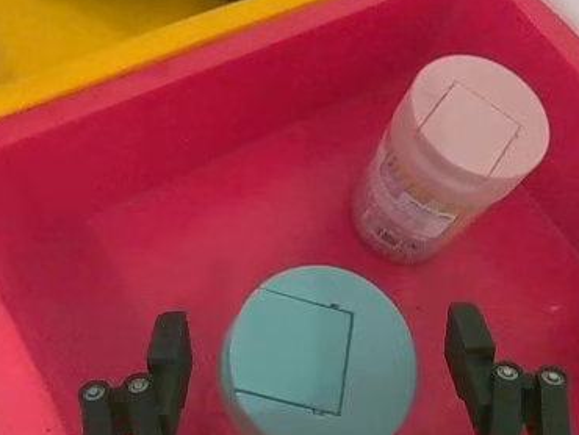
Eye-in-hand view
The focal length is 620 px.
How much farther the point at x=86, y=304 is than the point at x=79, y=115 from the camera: 4.4 centimeters.
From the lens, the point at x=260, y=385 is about 15.3 centimeters away.
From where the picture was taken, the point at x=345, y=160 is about 27.6 centimeters away.
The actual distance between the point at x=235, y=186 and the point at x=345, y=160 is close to 5.2 centimeters.
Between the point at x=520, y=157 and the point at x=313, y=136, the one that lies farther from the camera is the point at x=313, y=136.
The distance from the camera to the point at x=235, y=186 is 26.1 centimeters.
